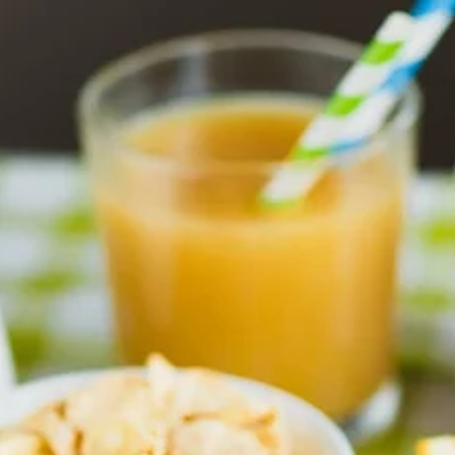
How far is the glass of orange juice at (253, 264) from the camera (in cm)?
89.7
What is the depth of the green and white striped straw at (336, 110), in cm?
84.2
